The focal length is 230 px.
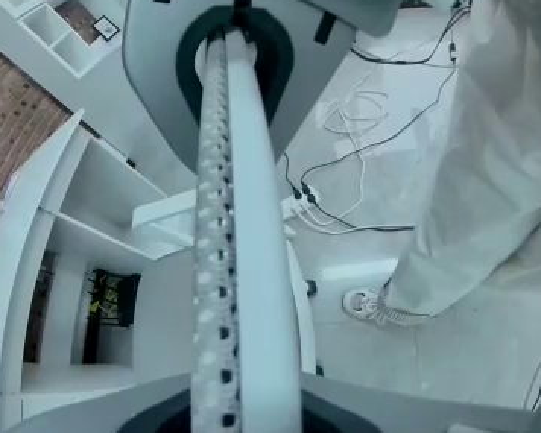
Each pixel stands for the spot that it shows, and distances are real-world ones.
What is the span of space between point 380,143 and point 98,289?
173.9 centimetres

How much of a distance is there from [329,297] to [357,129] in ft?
2.741

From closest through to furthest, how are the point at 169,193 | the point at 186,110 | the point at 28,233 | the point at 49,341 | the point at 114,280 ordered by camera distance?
the point at 186,110
the point at 28,233
the point at 49,341
the point at 114,280
the point at 169,193

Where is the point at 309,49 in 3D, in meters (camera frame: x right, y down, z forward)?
(0.017, -0.069, 0.087)

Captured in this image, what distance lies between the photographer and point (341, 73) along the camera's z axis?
1392 mm

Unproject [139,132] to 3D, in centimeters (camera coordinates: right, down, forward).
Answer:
(-88.9, -60.9, 142.5)

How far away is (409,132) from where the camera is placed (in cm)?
104.5

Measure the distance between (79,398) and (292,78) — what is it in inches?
34.07

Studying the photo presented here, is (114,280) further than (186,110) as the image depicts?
Yes

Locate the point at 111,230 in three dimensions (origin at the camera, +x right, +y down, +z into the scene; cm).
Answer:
(-89.7, 5.5, 112.3)

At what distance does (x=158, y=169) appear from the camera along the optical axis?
153.5cm

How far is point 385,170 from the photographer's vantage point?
991mm

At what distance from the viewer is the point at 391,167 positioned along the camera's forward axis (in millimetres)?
989

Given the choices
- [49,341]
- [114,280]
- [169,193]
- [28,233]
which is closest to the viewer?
[28,233]

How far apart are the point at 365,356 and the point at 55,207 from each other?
110.1 cm

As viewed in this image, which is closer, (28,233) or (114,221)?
(28,233)

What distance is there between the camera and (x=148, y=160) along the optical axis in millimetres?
1642

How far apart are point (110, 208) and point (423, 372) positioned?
1.537 metres

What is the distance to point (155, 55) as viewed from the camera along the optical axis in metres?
0.073

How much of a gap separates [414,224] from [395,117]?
1.965 feet

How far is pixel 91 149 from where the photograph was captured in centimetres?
69.4

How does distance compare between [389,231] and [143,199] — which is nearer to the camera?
[389,231]

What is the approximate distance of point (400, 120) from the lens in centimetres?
109.4
